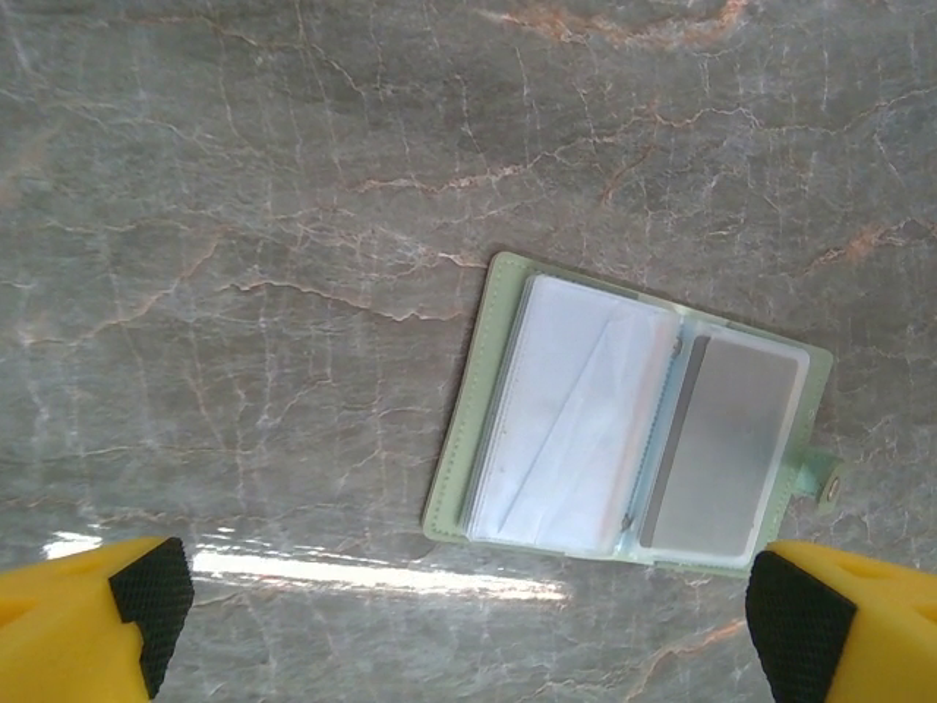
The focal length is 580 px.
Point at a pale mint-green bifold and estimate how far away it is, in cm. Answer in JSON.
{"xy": [476, 425], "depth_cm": 20.6}
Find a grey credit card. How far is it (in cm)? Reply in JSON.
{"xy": [725, 456], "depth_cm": 23.0}
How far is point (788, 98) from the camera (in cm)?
22.3
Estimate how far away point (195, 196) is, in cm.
16.9
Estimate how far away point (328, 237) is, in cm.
18.2
